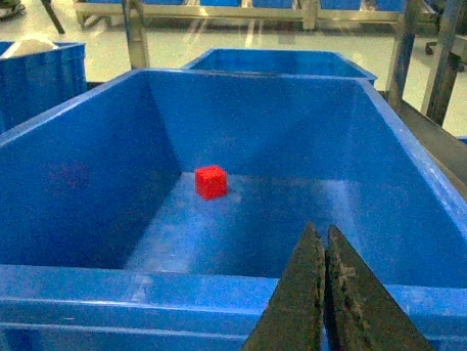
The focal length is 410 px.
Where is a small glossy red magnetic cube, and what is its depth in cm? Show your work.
Location: (209, 177)
Opposite edges: (211, 166), (211, 199)
Apparent size = 199 − 166 = 33 px
True size ≈ 4.7 cm
Distance from the camera = focal length × true size / apparent size = 410 × 4.7 / 33 = 58.4 cm
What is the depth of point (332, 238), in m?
0.092
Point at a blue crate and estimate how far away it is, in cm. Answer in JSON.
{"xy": [135, 294], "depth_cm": 17.3}
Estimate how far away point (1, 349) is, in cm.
19.5
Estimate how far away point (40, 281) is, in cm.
17.8
